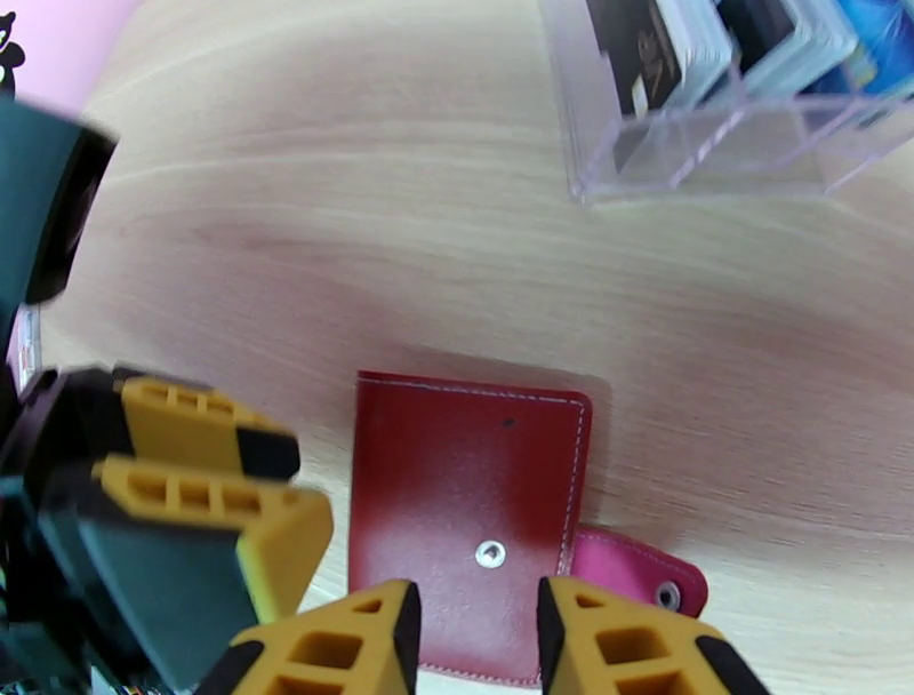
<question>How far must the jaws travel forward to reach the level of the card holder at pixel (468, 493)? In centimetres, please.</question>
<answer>Close to 5.3 cm.</answer>
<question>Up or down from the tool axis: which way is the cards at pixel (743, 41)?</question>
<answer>You'd move up.</answer>
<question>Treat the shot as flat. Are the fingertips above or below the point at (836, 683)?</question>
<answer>In the shot, the fingertips are above the point at (836, 683).</answer>
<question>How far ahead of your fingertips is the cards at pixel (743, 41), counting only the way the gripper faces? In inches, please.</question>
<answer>Approximately 2.0 in.</answer>
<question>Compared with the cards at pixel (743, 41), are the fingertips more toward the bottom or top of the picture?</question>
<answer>The fingertips are closer to the bottom edge than the cards at pixel (743, 41).</answer>
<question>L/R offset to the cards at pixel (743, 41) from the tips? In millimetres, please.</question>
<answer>Approximately 64 mm right.</answer>
